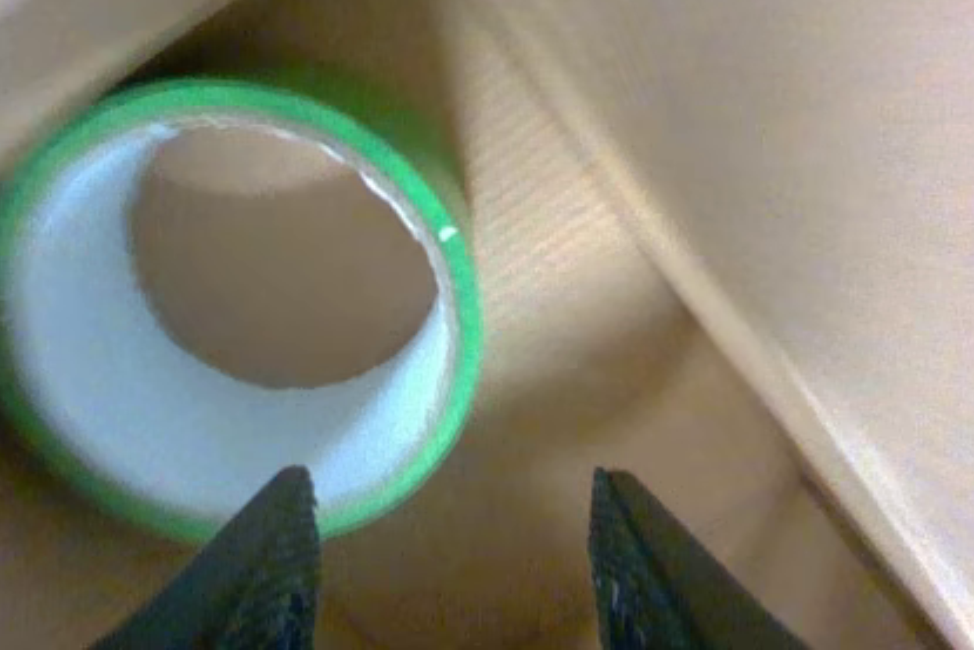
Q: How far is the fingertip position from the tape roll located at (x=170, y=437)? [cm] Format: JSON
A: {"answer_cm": 9.1}
